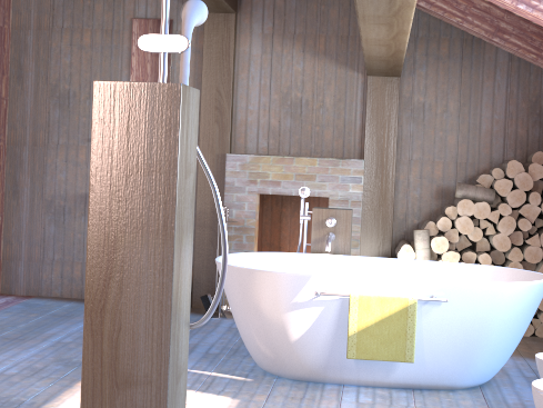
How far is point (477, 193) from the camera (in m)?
7.537
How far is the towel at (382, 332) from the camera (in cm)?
537.8
